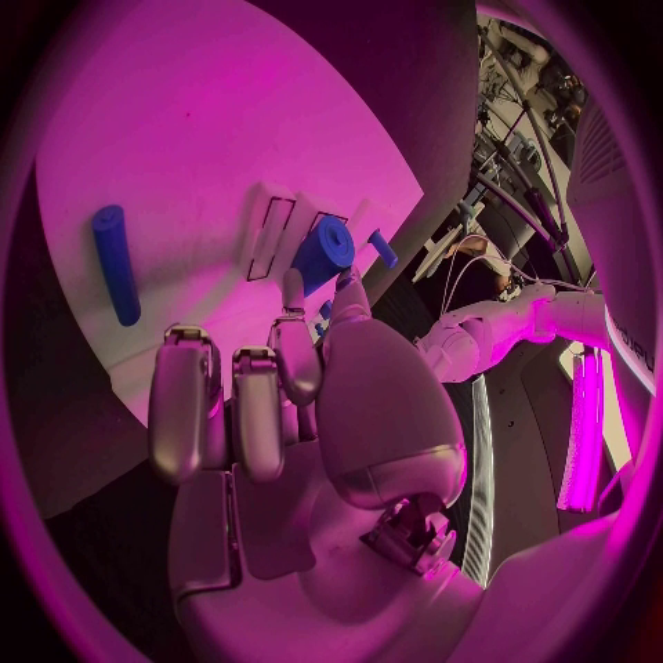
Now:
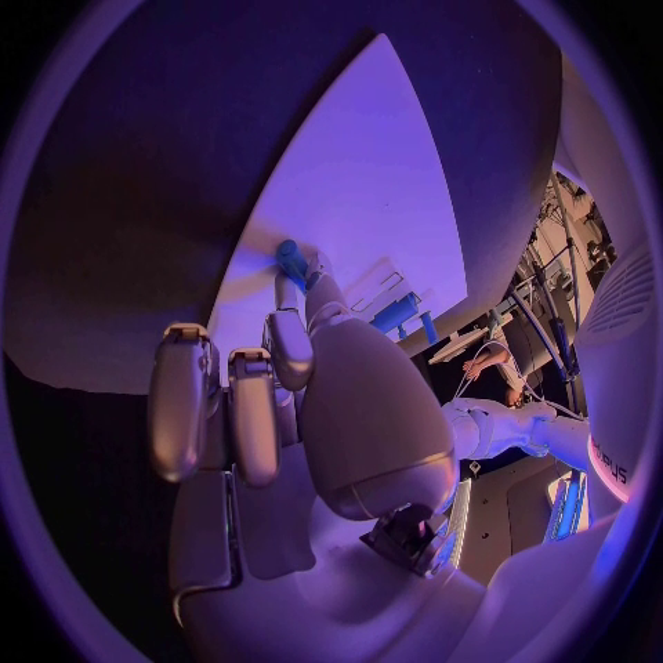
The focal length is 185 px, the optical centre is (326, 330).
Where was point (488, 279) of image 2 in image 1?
[443, 166]
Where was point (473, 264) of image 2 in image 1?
[414, 148]
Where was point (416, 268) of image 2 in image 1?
[322, 181]
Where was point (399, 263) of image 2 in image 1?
[286, 185]
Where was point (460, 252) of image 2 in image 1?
[385, 133]
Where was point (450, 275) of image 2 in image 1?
[387, 172]
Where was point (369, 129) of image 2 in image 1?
out of view
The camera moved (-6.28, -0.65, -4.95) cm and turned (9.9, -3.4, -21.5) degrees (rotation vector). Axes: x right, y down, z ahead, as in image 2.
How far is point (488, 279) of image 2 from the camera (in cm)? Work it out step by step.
In image 1: (443, 166)
Lens distortion: too large to triangulate
Depth ≈ 28.9 cm
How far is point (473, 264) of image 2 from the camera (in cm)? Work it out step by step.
In image 1: (414, 148)
Lens distortion: too large to triangulate
Depth ≈ 21.4 cm
